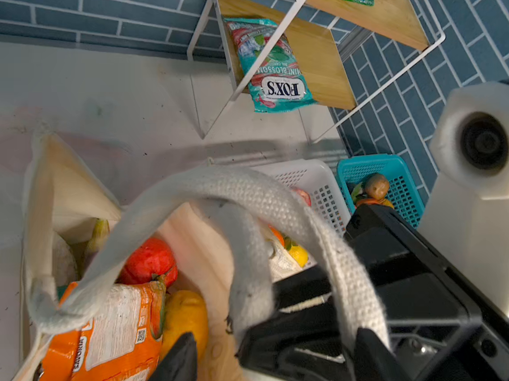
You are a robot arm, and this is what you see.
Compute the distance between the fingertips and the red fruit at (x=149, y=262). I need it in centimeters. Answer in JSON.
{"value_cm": 31.5}
